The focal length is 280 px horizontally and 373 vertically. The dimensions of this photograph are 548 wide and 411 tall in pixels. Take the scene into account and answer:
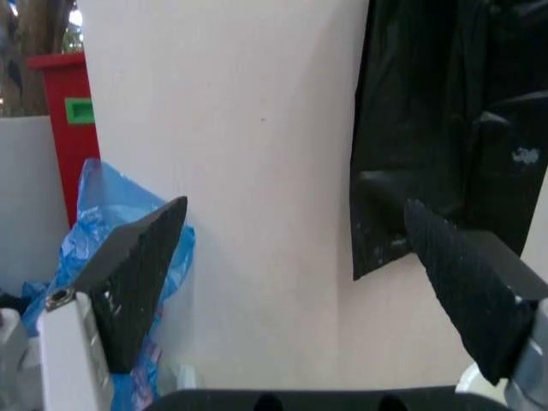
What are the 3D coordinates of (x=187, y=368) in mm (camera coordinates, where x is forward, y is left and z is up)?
(546, 167, -239)

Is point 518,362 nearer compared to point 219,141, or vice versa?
point 518,362

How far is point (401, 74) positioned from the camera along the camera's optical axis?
1.310 feet

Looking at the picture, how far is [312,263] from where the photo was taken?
0.527 meters

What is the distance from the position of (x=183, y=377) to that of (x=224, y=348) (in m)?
0.086

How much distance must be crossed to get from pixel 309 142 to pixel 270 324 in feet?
0.908

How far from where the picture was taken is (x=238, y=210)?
496 mm

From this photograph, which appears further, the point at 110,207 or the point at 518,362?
the point at 110,207

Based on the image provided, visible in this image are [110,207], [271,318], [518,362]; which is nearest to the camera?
[518,362]

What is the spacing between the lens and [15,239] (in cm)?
65.2

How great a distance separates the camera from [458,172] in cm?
46.5

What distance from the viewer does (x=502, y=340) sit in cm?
7.2

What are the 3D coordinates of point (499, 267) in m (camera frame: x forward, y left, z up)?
(0.076, -0.063, -0.012)

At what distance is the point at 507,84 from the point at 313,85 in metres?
0.289

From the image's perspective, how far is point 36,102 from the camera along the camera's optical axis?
2.398 ft

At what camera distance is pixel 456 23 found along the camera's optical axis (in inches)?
16.02

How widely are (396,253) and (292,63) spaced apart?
296mm

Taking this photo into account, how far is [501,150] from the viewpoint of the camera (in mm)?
437

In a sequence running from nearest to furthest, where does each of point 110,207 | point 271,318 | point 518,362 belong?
1. point 518,362
2. point 110,207
3. point 271,318

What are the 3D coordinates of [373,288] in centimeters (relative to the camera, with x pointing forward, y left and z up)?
(54.6, -20.1, -12.0)

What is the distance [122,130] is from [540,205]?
76.0 cm

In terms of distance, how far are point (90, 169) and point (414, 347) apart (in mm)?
668
